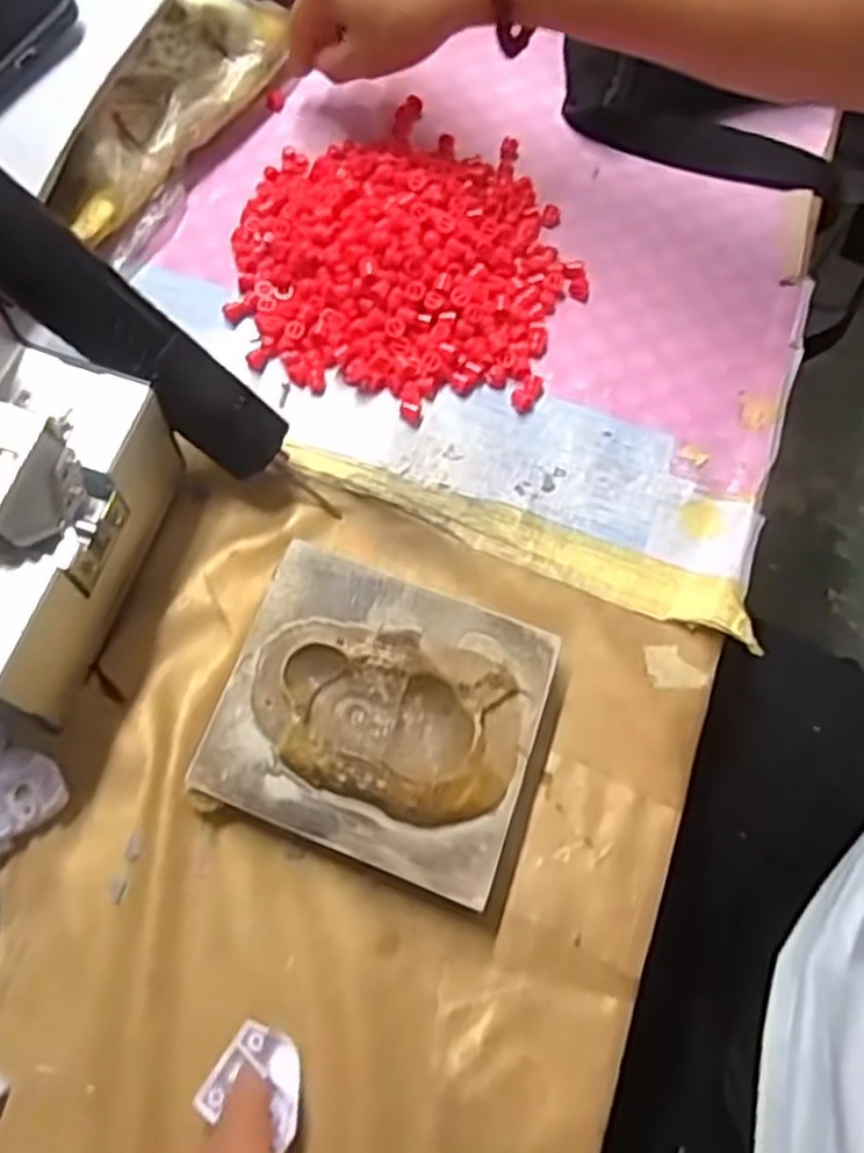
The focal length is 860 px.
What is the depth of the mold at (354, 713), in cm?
33.5
